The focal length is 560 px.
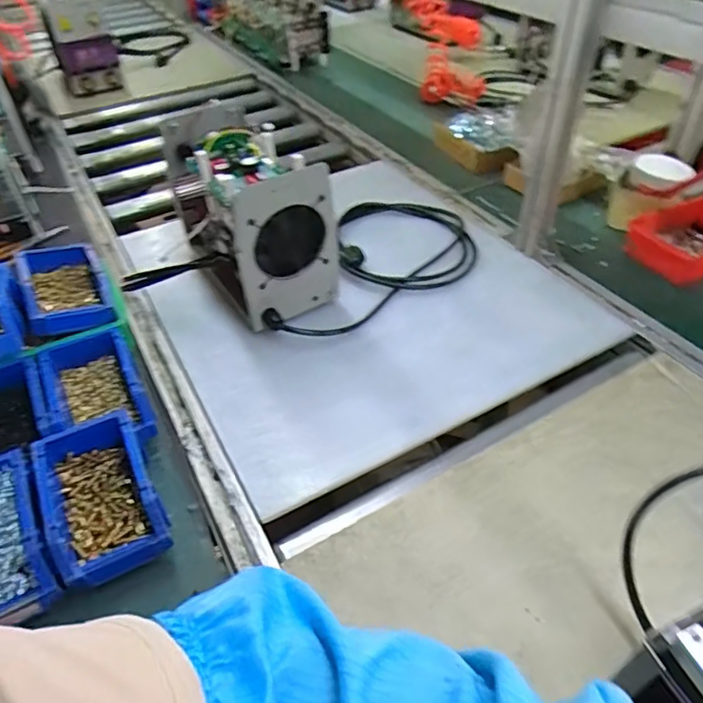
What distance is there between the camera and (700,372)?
76.0 centimetres

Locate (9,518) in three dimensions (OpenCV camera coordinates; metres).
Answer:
(-0.343, 0.168, 0.558)

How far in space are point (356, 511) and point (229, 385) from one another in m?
0.27

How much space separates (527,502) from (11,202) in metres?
1.05

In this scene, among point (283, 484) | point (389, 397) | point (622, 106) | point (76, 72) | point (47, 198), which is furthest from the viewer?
point (76, 72)

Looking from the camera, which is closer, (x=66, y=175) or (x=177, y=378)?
(x=177, y=378)

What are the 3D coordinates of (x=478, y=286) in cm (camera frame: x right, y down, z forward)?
(20.8, -10.6, 91.1)

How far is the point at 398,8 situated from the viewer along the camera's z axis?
196.8cm

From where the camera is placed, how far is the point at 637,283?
0.91m

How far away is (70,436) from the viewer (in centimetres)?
61.2

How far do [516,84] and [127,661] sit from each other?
1601mm

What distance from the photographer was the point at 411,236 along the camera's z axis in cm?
101.8

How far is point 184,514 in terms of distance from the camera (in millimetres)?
605

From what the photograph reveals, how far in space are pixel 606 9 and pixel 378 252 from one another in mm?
474

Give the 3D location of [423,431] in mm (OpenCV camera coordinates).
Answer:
(92, 102, 715)

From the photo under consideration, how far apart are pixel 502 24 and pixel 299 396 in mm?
1518

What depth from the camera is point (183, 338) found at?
2.874 feet

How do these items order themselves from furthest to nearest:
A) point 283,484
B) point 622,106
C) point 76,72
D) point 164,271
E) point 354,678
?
point 76,72 → point 622,106 → point 164,271 → point 283,484 → point 354,678

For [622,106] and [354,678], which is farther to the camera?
[622,106]

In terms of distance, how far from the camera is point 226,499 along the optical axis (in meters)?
0.65

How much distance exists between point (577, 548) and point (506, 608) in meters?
0.10

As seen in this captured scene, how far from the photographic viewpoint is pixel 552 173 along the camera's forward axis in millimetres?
872

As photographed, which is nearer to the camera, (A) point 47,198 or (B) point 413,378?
(B) point 413,378
